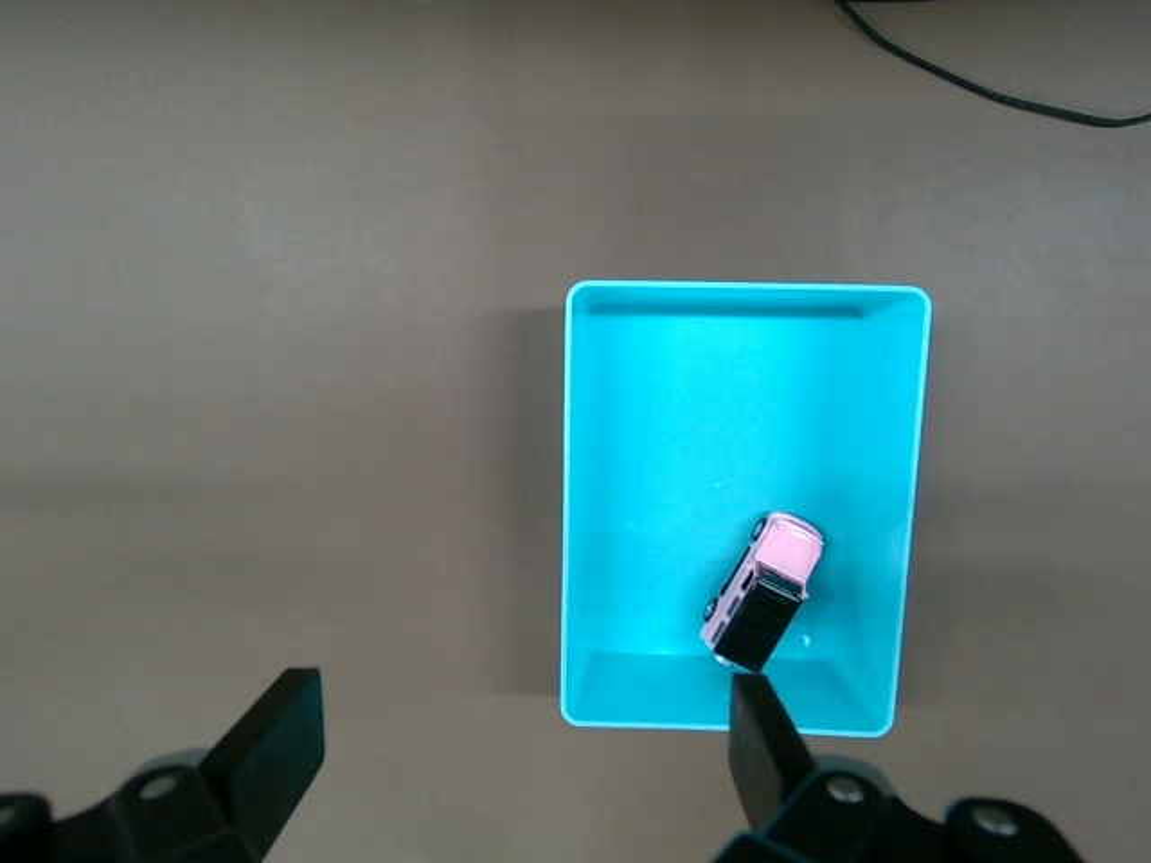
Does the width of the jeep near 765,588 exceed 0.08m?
No.
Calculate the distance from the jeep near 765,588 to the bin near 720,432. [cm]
~13.0cm
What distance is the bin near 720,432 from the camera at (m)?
0.572m.
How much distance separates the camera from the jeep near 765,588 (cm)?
The camera is 52.6cm from the jeep near 765,588.
